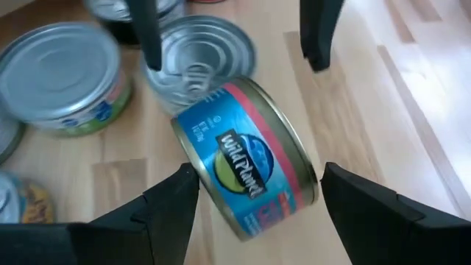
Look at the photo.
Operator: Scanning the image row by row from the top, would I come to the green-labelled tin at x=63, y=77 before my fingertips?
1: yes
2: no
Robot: 1
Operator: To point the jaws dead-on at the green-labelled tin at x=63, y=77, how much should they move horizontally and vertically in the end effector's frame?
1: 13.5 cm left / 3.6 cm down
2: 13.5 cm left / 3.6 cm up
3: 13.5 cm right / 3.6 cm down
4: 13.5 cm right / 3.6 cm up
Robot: 2
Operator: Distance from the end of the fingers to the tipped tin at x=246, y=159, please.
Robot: 1.4 cm.
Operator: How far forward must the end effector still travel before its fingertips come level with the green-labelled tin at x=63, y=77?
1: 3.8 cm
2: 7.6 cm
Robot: 2
